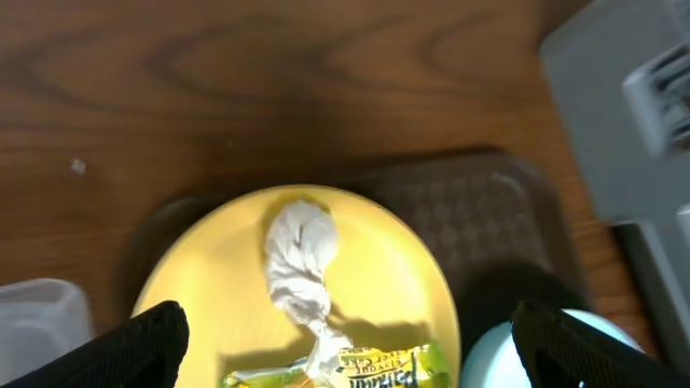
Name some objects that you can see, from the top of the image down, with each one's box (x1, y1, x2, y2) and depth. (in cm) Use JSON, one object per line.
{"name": "gray plastic case", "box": [541, 0, 690, 374], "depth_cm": 26.3}
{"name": "dark brown tray", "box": [119, 152, 589, 356], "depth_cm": 26.1}
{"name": "yellow plate", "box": [134, 185, 459, 388], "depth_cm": 22.9}
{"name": "crumpled white tissue", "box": [265, 200, 353, 380], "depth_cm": 20.0}
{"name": "clear plastic container", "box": [0, 279, 93, 385], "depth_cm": 19.1}
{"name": "white teal cup", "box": [460, 309, 641, 388], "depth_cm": 18.8}

